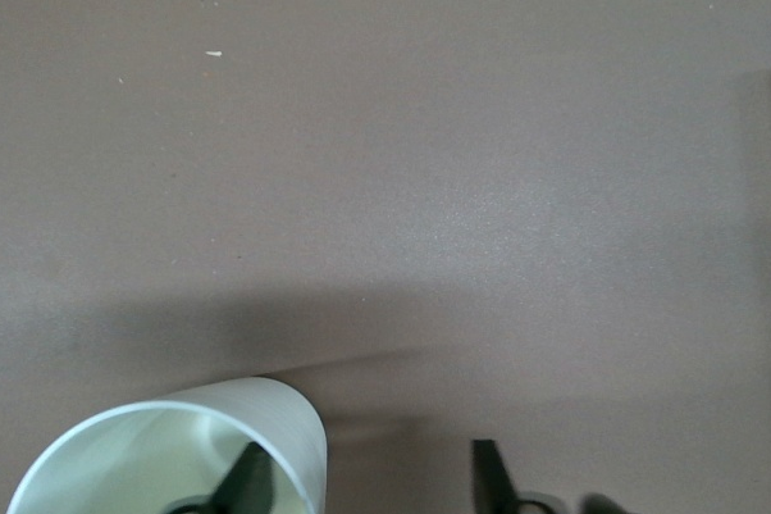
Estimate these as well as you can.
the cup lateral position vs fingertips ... Left by 77 millimetres
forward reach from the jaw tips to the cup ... 7 millimetres
